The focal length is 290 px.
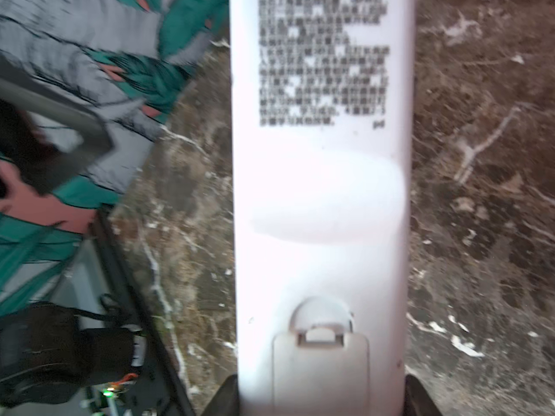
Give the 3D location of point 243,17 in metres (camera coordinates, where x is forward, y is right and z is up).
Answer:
(0.073, -0.007, 0.042)

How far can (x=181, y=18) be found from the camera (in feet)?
1.815

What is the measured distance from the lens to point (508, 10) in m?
0.237

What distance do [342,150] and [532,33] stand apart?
0.274 metres

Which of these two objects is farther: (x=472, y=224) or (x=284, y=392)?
(x=472, y=224)

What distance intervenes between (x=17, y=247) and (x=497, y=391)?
74.2 centimetres

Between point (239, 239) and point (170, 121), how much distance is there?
520 mm

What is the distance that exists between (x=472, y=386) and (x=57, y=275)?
2.447ft

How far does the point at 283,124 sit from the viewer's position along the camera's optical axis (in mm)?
71

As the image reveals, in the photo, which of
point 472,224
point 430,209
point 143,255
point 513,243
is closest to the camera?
point 513,243

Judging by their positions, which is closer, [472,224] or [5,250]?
[472,224]

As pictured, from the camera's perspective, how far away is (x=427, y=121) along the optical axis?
255 mm

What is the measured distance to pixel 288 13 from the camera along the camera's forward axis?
0.233ft

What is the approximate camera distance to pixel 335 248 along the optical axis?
0.071m

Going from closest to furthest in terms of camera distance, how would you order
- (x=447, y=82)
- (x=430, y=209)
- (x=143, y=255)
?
(x=430, y=209) → (x=447, y=82) → (x=143, y=255)

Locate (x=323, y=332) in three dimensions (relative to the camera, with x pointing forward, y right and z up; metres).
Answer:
(0.070, 0.012, -0.030)

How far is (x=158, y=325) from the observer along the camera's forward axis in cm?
41.0

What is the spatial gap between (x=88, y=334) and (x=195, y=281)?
0.130 metres

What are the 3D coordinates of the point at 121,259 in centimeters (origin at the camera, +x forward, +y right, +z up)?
(51.5, -25.1, -8.1)

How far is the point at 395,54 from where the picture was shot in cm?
6.9

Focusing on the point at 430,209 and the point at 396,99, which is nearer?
the point at 396,99

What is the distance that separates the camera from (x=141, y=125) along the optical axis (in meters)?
0.602

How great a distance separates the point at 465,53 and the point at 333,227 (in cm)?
27.6
